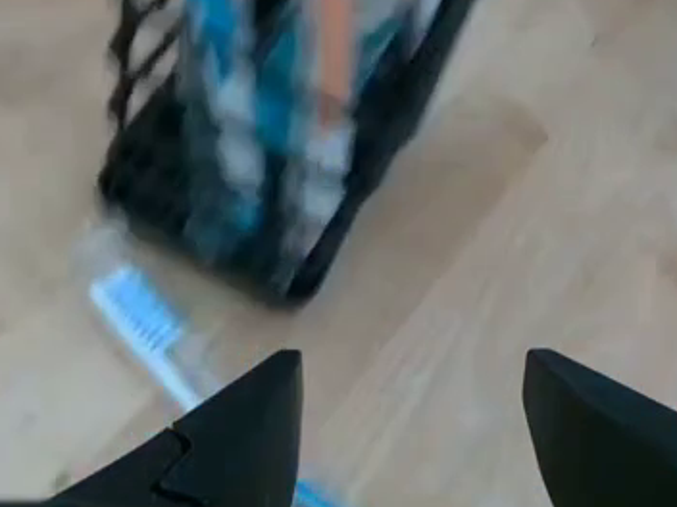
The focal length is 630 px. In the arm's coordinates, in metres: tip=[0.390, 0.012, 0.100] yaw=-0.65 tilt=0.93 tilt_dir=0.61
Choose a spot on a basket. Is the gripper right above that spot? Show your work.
Basket: pixel (281, 198)
Going straight down, the gripper lands at: (260, 474)
Error right in the picture ~ -0.011 m (measured in the arm's xy plane; from this camera angle, the point appears right of the landing spot)
Error up in the picture ~ 0.069 m
Picture right, in the arm's axes = (cos(yaw), sin(yaw)) = (cos(-0.65), sin(-0.65)) = (0.796, -0.605)
Picture up, in the arm's axes = (-sin(yaw), cos(yaw)) = (0.605, 0.796)
Move = error right * picture right + error up * picture up = -0.011 * (0.796, -0.605) + 0.069 * (0.605, 0.796) = (0.033, 0.062) m
Goal = tip + move = (0.390, 0.012) + (0.033, 0.062) = (0.423, 0.074) m
Distance to move = sqrt(0.033**2 + 0.062**2) = 0.070 m
Lined up (within 0.02 m)? 0.070 >= 0.02, so no
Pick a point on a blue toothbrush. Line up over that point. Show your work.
Blue toothbrush: pixel (147, 323)
Going straight down, the gripper lands at: (260, 474)
Error right in the picture ~ -0.041 m
Error up in the picture ~ 0.041 m
Picture right, in the arm's axes = (cos(yaw), sin(yaw)) = (cos(-0.65), sin(-0.65)) = (0.796, -0.605)
Picture up, in the arm's axes = (-sin(yaw), cos(yaw)) = (0.605, 0.796)
Move = error right * picture right + error up * picture up = -0.041 * (0.796, -0.605) + 0.041 * (0.605, 0.796) = (-0.008, 0.057) m
Goal = tip + move = (0.390, 0.012) + (-0.008, 0.057) = (0.382, 0.069) m
Distance to move = sqrt((-0.008)**2 + 0.057**2) = 0.058 m
Lined up to begin with (within 0.02 m)? 0.058 >= 0.02, so no
